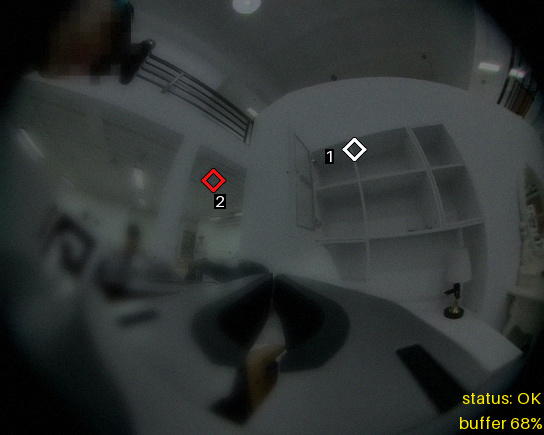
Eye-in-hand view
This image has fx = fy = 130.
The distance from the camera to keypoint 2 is nine feet.
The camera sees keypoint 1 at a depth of three feet.
